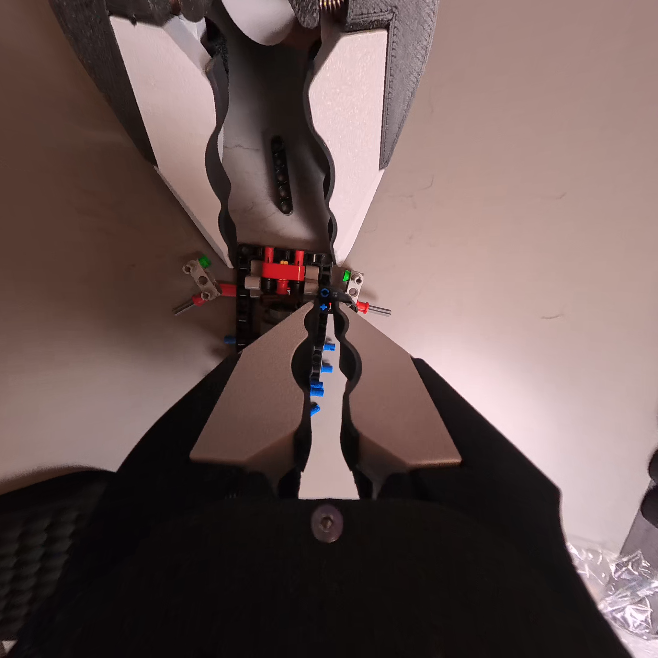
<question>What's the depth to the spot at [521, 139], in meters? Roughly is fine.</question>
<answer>approximately 0.16 m</answer>
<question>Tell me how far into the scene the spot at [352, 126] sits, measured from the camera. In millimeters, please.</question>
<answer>approximately 99 mm</answer>
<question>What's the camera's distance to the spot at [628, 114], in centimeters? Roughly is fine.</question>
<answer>approximately 16 cm</answer>
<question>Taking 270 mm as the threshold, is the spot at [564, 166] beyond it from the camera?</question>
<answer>no</answer>
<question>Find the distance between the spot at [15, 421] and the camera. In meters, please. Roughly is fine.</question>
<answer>approximately 0.19 m</answer>
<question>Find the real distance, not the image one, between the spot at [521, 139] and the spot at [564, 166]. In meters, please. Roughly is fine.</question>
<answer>approximately 0.03 m</answer>
